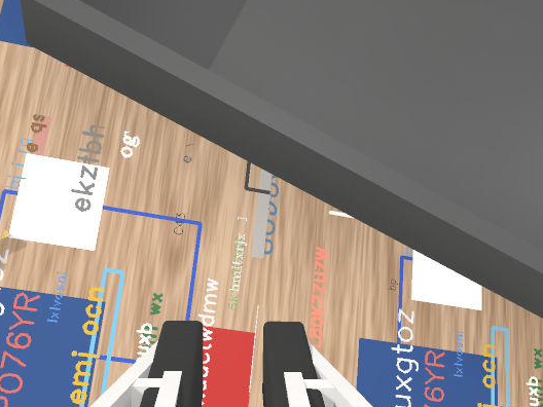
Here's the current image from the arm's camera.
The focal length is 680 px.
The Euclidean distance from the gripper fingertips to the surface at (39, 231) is 146 millimetres.
